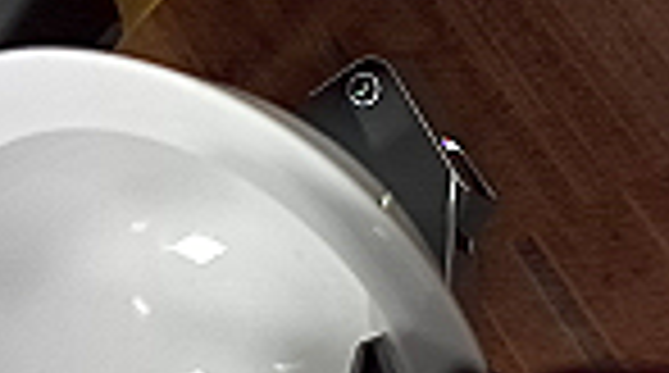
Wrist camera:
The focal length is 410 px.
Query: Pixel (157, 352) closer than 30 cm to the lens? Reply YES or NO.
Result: YES
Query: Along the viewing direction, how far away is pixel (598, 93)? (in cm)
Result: 76.8 cm
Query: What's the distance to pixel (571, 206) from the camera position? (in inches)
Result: 32.2 in
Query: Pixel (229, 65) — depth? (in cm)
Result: 111.3 cm
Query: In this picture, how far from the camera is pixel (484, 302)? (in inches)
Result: 36.0 in
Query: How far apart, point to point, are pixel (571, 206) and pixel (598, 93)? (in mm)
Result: 227 mm
